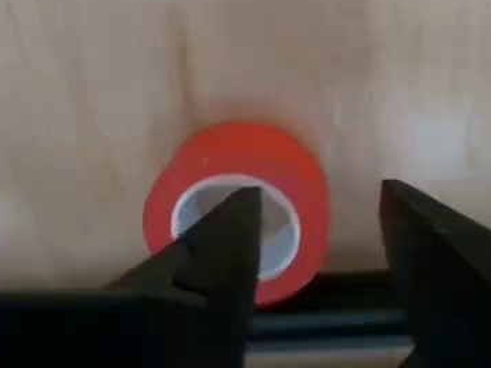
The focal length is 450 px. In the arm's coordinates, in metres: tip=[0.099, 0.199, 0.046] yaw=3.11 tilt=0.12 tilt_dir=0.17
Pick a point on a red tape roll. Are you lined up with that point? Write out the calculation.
Red tape roll: at (245, 152)
Where the gripper would land: (324, 124)
Error right in the picture ≈ -0.024 m
Error up in the picture ≈ -0.002 m
Picture right, in the arm's axes = (cos(yaw), sin(yaw)) = (cos(3.11), sin(3.11)) = (-1.000, 0.032)
Picture up, in the arm's axes = (-sin(yaw), cos(yaw)) = (-0.032, -1.000)
Move = error right × picture right + error up × picture up = -0.024 × (-1.000, 0.032) + (-0.002) × (-0.032, -1.000) = (0.024, 0.001) m
New position = tip + move = (0.099, 0.199) + (0.024, 0.001) = (0.123, 0.200) m
Distance to move = √(0.024² + 0.001²) = 0.024 m
Lined up (within 0.02 m)? 0.024 ≥ 0.02, so no
